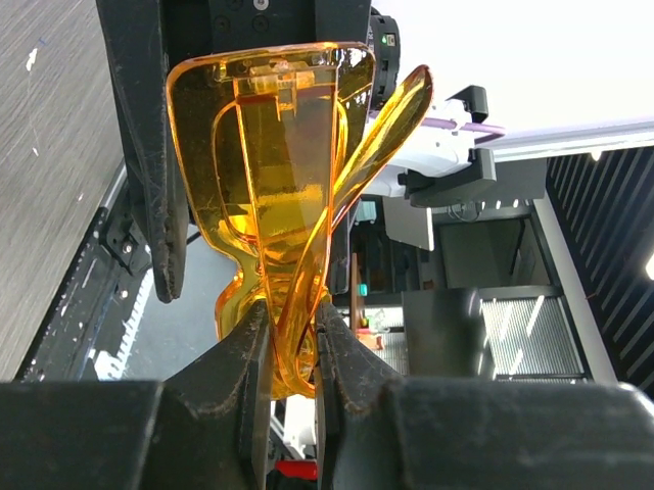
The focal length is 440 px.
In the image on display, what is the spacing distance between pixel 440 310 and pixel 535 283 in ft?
3.024

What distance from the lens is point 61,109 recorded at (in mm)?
440

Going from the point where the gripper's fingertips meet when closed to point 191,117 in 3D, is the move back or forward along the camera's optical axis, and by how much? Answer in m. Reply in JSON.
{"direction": "back", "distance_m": 0.032}

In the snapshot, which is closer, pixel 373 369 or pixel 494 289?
pixel 373 369

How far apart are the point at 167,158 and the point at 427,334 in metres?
4.312

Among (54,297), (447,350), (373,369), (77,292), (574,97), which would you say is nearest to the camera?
(373,369)

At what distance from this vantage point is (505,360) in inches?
156.70

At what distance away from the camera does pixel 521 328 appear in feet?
13.270

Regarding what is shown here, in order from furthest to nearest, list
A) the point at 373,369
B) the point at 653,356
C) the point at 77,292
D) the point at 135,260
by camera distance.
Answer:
the point at 653,356, the point at 135,260, the point at 77,292, the point at 373,369

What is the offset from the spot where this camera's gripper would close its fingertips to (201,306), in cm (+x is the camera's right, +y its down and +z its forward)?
(-19.7, 8.4, 57.5)

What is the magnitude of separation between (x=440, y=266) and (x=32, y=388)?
4895 millimetres

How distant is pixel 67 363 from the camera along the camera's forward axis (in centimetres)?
42.1

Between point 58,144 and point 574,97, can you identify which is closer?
point 58,144

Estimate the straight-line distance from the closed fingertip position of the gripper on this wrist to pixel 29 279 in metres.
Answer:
0.349

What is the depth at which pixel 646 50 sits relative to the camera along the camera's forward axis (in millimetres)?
726

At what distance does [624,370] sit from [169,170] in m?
3.997

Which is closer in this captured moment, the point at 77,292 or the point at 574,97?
the point at 77,292

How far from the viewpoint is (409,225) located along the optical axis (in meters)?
1.250

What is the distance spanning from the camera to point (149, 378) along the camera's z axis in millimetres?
558

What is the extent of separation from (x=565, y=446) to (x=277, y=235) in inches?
3.91

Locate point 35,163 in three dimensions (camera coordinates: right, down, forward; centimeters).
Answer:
(-27.8, -7.7, 40.0)

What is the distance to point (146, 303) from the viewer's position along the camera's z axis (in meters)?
0.565

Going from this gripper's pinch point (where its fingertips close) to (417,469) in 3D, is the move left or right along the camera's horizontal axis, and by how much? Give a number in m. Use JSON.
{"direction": "right", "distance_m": 0.019}

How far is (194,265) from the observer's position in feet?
2.330

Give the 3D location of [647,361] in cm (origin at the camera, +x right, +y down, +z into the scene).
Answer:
(214.7, 78.7, 308.4)

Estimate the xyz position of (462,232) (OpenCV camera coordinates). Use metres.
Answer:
(1.468, -0.139, 4.927)

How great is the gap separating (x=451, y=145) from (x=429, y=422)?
0.393 m
